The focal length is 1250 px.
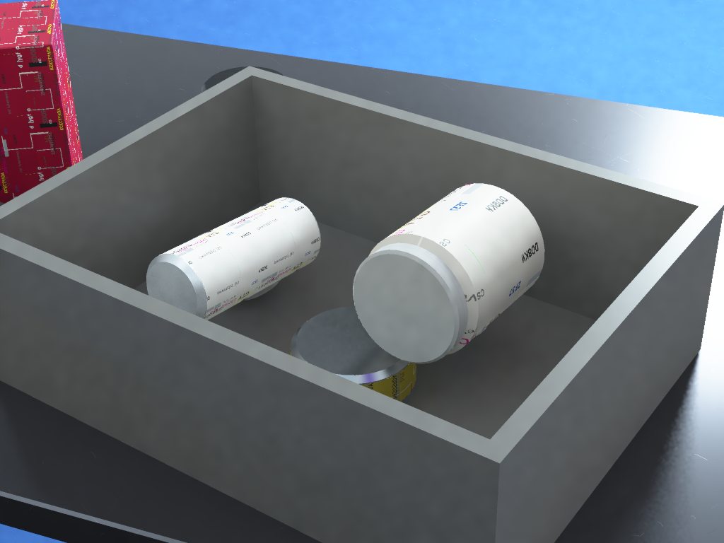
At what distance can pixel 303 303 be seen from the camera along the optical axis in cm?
93.9

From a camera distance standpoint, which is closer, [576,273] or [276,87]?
[576,273]

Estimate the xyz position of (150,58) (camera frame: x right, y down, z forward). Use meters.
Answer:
(-0.222, -0.225, 1.323)

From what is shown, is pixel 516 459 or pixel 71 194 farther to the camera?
pixel 71 194

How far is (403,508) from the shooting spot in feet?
2.23

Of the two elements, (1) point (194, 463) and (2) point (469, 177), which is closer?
(1) point (194, 463)

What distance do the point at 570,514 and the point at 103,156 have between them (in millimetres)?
408

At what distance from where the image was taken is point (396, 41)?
9.672ft

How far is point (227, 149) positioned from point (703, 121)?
467mm

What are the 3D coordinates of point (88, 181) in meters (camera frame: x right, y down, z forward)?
(-0.192, -0.063, 0.881)

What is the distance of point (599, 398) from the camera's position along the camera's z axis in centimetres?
72.5

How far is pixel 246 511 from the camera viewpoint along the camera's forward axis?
76.3cm

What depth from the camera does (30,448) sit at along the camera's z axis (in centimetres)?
81.4

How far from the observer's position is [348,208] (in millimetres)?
1008

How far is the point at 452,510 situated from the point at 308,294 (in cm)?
32.3

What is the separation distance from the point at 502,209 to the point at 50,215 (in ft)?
1.01

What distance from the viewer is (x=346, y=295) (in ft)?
3.11

